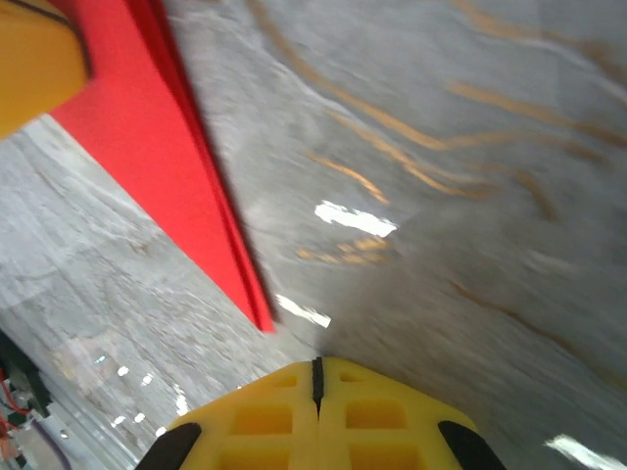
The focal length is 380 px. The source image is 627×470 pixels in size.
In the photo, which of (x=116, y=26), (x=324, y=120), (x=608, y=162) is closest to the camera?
(x=608, y=162)

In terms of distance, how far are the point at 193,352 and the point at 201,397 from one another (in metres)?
0.024

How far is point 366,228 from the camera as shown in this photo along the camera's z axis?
0.071 metres

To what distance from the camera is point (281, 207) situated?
0.081 metres

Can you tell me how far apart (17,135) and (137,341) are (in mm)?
95

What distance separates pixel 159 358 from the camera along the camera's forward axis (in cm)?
15.5

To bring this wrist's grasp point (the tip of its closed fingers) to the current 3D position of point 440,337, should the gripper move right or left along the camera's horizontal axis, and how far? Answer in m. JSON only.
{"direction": "right", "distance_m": 0.022}

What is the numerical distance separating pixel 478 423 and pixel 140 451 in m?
0.235

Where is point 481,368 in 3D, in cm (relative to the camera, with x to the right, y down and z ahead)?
(3.0, 2.4, 6.8)

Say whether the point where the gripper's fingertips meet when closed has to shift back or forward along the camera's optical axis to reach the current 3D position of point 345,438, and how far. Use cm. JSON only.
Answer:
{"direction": "back", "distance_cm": 3.4}

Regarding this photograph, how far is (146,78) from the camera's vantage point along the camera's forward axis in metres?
0.089

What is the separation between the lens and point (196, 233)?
0.336ft

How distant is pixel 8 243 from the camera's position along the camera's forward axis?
0.727 feet

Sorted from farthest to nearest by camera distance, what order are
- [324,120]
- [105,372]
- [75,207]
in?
1. [105,372]
2. [75,207]
3. [324,120]

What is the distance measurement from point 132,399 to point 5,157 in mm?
132

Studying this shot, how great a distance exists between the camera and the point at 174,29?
7.9 centimetres

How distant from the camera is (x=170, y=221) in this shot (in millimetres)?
108

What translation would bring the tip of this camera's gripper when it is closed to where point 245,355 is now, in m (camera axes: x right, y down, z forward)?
(-0.022, 0.001, 0.021)

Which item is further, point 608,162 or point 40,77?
point 40,77

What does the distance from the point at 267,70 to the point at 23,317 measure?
0.308 m

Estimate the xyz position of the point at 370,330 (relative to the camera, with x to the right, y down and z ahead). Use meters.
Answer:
(0.012, 0.020, 0.080)

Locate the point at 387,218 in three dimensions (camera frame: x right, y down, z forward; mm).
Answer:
(13, -3, 67)

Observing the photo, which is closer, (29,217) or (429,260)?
(429,260)

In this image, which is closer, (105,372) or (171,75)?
(171,75)

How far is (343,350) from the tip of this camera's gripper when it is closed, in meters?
0.012

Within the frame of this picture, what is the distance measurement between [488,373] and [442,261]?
0.074ft

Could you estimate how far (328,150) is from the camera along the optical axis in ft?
0.225
